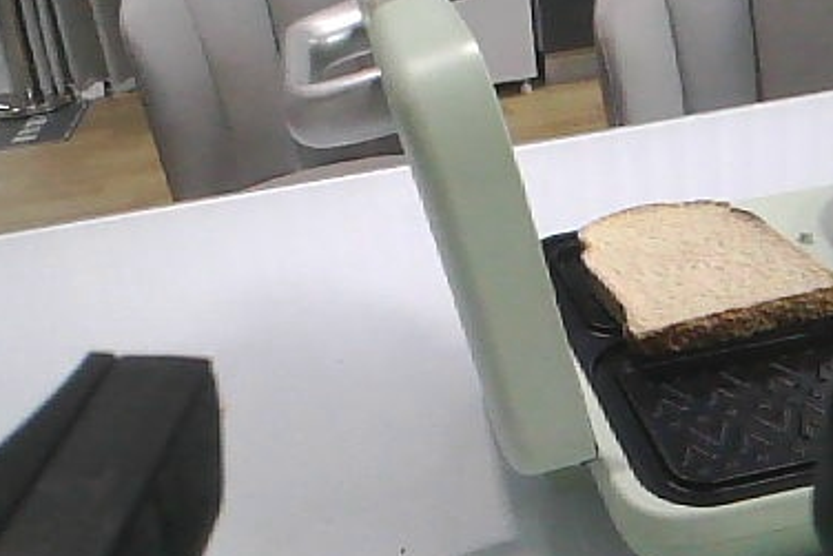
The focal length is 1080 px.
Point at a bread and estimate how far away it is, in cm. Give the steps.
Pixel: (694, 275)
Edges: (599, 292), (798, 248)
Apparent span = √((798 - 599)² + (292 - 248)²) = 204 px
Real span ≈ 10.4 cm
Distance from the camera = focal length × real span / apparent span = 1080 × 10.4 / 204 = 55.1 cm
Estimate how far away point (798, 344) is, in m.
0.50
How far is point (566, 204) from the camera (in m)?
0.81
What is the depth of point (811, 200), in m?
0.64
